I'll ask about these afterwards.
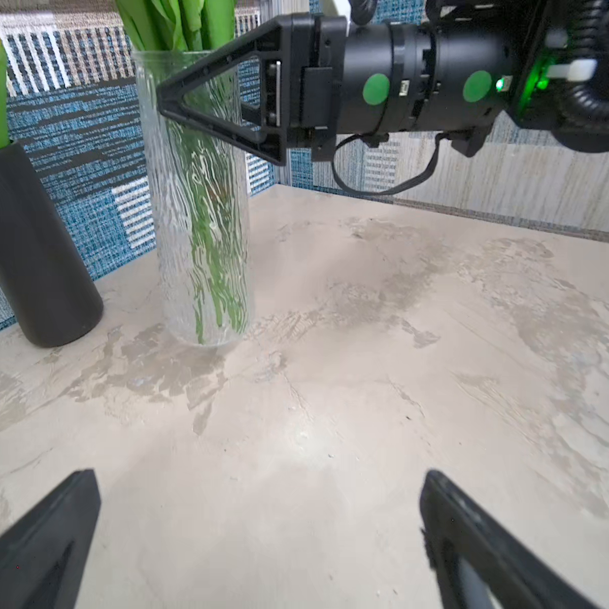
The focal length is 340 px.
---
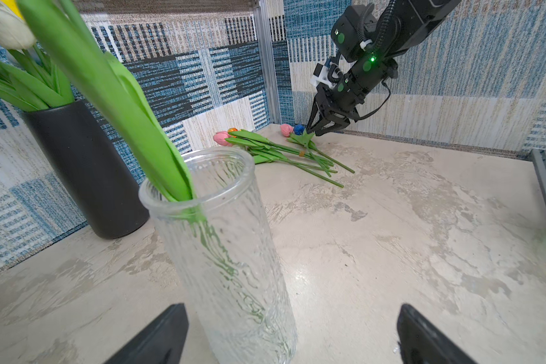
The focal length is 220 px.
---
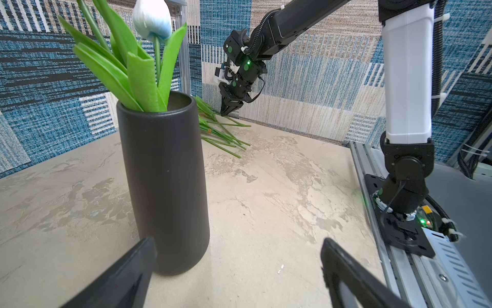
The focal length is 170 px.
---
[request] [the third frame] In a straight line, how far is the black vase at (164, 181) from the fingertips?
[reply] 4 inches
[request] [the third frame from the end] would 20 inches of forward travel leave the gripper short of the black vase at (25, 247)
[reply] No
